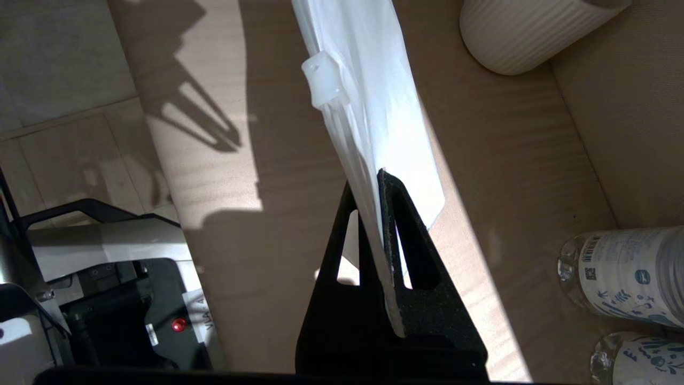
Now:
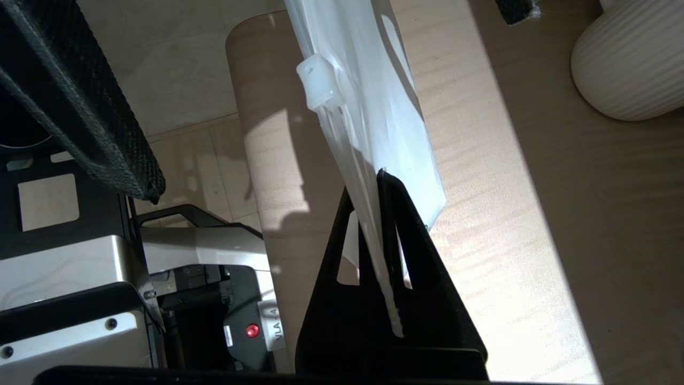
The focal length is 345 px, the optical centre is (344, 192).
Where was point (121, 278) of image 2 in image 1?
[3, 280]
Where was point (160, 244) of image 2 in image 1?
[55, 246]
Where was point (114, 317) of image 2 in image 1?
[1, 326]
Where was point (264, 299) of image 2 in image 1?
[189, 290]
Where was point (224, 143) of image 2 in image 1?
[125, 130]
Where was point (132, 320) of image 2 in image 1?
[25, 326]
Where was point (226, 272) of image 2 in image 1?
[143, 269]
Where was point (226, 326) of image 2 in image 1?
[149, 324]
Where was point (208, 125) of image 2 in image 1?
[103, 111]
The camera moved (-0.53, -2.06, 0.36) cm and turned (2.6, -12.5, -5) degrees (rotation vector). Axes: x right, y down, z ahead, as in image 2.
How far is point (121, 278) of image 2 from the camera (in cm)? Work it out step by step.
Match in image 1: (3, 280)
Lens distortion: small
With the camera's turn undone = (3, 280) rotated by (-2.6, 12.5, 5) degrees = (119, 258)
Shift in y = 258 - 278 = -20 px
Pixels from centre = 258 - 192 = 66 px
Depth = (focal length × move down - pixels from centre × move ahead) / shift = (345 × (-2.06) - 66 × 0.36) / (-20) = (-710.7 - 23.76) / (-20) = -734.46 / (-20) = 36.7 cm
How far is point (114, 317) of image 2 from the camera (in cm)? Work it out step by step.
Match in image 1: (1, 326)
Lens distortion: small
With the camera's turn undone = (1, 326) rotated by (-2.6, 12.5, 5) degrees = (113, 297)
Shift in y = 297 - 317 = -20 px
Pixels from centre = 297 - 192 = 105 px
Depth = (focal length × move down - pixels from centre × move ahead) / shift = (345 × (-2.06) - 105 × 0.36) / (-20) = (-710.7 - 37.8) / (-20) = -748.5 / (-20) = 37.4 cm
